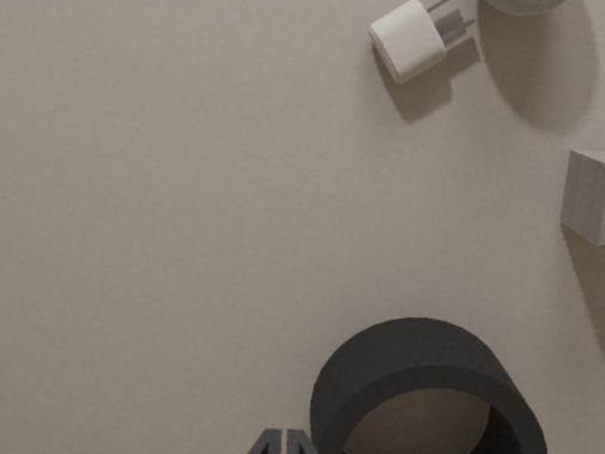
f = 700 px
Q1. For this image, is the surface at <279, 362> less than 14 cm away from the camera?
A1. No.

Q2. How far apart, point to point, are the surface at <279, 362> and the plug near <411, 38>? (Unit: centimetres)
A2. About 16 cm.

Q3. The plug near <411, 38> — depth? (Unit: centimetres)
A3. About 27 cm.

